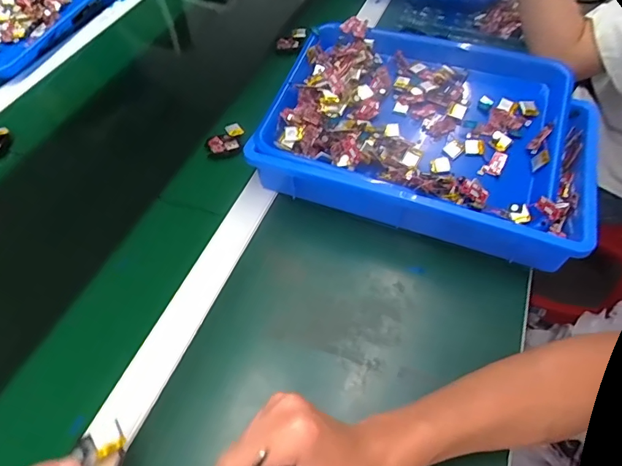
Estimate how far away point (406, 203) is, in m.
0.520
